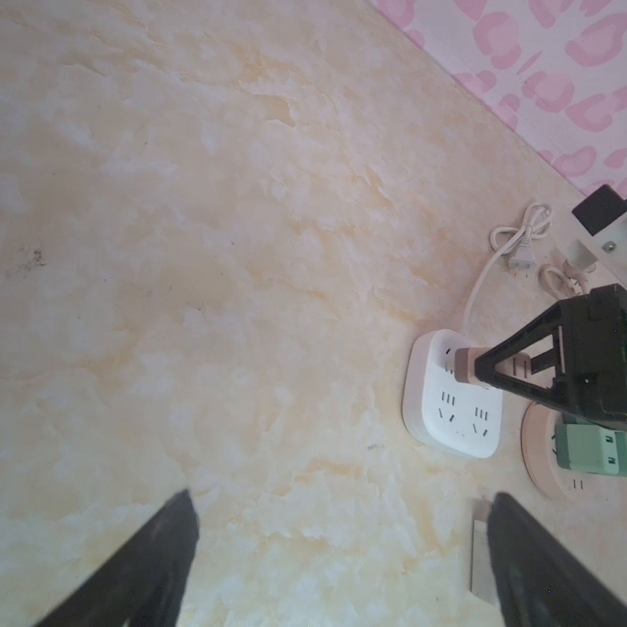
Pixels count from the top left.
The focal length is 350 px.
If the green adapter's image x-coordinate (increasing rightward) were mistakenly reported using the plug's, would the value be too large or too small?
too small

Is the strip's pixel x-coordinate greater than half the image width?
yes

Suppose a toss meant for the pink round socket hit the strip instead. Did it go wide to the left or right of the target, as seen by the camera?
left

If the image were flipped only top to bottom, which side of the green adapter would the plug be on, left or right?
left

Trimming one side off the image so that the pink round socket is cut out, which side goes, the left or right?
right

